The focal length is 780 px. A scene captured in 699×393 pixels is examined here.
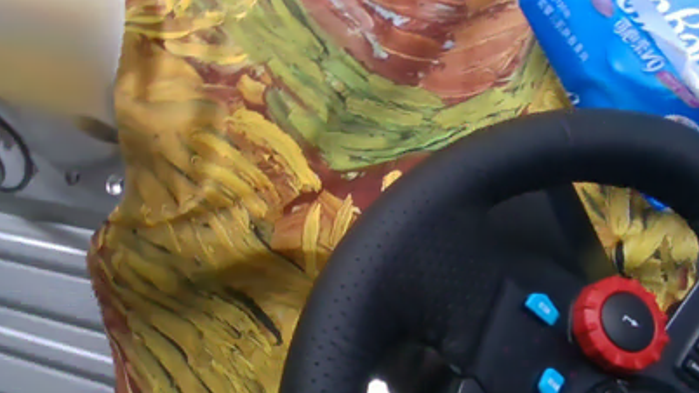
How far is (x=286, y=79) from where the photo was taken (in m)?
0.547

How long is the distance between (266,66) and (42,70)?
0.149 m

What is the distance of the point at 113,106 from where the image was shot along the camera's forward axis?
567mm

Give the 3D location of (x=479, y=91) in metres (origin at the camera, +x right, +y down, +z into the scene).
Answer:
(0.078, -0.063, 0.479)

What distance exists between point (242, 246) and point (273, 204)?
0.118ft

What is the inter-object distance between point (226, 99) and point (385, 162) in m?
0.137

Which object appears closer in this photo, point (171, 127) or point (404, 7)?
point (404, 7)

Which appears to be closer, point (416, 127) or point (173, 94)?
point (416, 127)

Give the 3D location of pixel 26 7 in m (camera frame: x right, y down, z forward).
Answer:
(-0.206, -0.120, 0.507)

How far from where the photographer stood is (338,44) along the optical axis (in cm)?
52.8

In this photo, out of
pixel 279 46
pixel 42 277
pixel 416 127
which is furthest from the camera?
pixel 42 277

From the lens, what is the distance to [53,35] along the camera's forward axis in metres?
0.523

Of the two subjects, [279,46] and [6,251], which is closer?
[279,46]

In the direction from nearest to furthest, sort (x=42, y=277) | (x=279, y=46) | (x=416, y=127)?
(x=416, y=127) < (x=279, y=46) < (x=42, y=277)

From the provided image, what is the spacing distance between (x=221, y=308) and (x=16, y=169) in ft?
0.746

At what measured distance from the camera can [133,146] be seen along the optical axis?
57.1 cm

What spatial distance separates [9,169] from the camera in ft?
2.118

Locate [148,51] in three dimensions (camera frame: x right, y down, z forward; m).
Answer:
(-0.143, -0.103, 0.562)

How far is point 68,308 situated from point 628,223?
449mm

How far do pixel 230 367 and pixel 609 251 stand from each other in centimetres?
26.7

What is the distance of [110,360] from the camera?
24.61 inches

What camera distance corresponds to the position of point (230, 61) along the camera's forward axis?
560mm

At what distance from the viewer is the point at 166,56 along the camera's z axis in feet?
1.848
